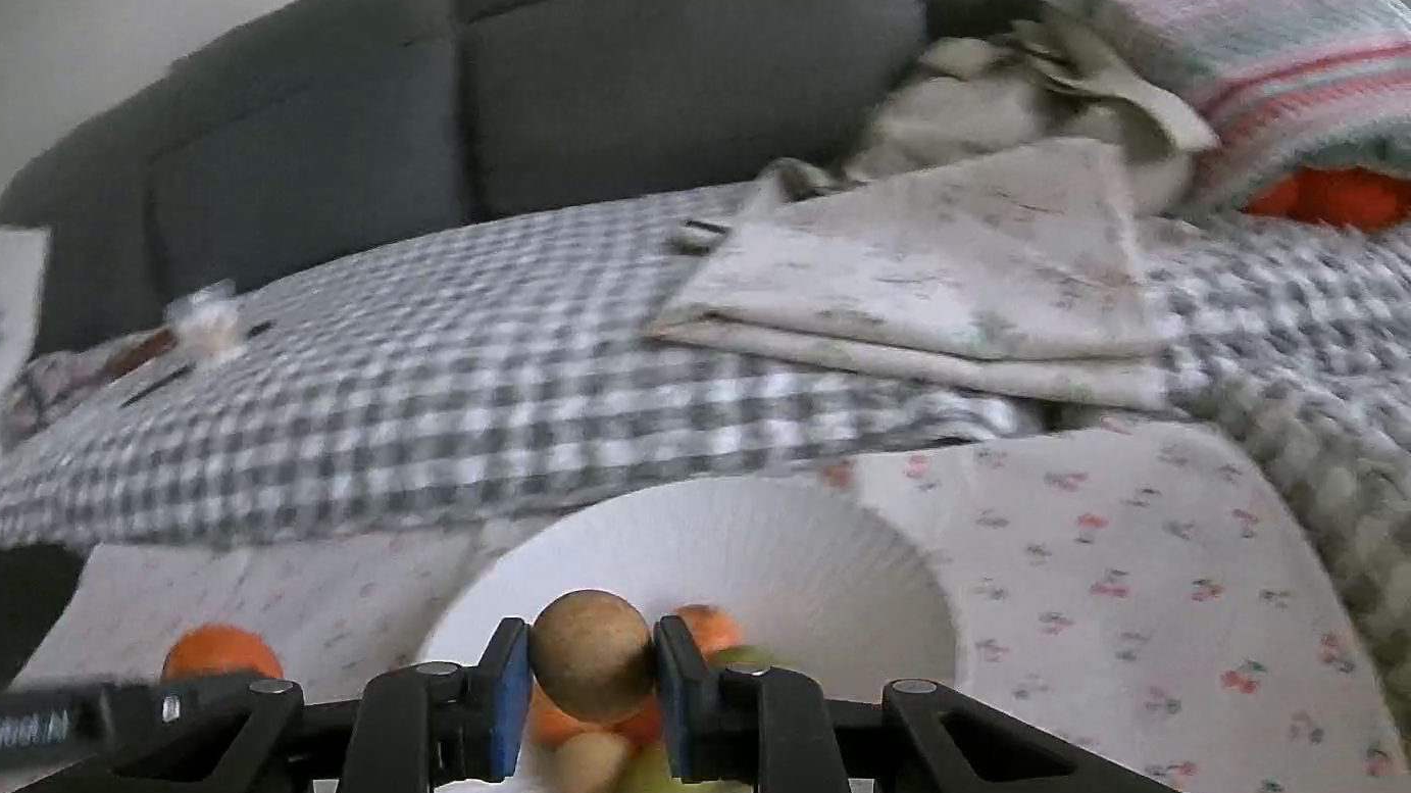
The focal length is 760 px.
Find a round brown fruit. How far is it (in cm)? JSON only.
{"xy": [592, 638], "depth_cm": 12.7}
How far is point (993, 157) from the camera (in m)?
0.459
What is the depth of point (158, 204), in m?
1.051
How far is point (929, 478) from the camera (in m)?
0.346
